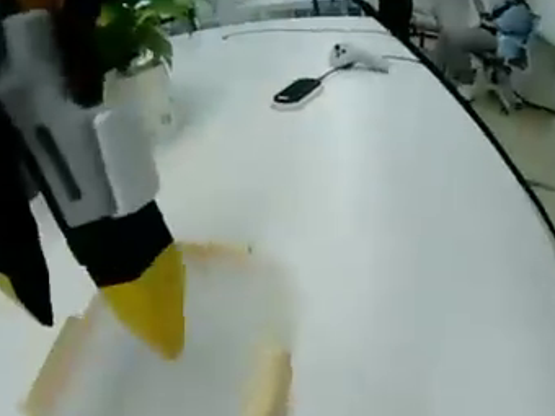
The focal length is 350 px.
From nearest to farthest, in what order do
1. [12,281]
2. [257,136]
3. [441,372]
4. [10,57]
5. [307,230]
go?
[10,57] → [12,281] → [441,372] → [307,230] → [257,136]

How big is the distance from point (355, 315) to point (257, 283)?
3.08 inches

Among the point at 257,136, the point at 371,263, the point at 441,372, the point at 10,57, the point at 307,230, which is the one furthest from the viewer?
the point at 257,136

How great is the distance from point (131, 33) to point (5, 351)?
0.43 meters

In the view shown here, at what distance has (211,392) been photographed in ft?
0.62

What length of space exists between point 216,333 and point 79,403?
113 millimetres

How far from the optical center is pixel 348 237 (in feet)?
0.94

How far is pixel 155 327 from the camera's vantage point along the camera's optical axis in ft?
0.35

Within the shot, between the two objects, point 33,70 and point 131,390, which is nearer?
point 33,70

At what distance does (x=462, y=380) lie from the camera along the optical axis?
0.17 metres

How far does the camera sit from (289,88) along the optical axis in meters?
0.56

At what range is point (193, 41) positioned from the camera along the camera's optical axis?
127.4cm

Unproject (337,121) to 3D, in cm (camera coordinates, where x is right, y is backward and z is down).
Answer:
(8.4, -46.5, -12.1)

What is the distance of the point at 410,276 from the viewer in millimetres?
246

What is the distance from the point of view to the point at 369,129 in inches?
17.23

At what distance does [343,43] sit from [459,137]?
37.9 centimetres

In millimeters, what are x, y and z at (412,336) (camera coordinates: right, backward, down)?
(92, -206, 80)

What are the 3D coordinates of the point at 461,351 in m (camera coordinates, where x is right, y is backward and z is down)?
(0.126, -0.191, 0.086)

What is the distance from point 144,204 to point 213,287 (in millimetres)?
176

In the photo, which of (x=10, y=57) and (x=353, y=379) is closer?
(x=10, y=57)

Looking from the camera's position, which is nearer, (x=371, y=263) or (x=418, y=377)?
(x=418, y=377)

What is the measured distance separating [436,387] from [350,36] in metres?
1.04

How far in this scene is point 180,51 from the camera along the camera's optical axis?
114.4 cm
